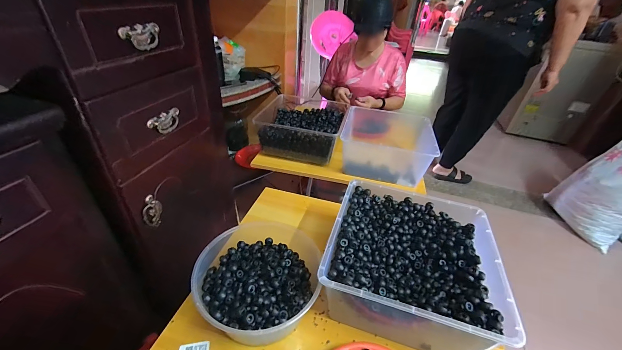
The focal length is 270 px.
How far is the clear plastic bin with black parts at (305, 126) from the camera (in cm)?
103.1
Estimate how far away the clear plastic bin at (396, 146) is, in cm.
96.1
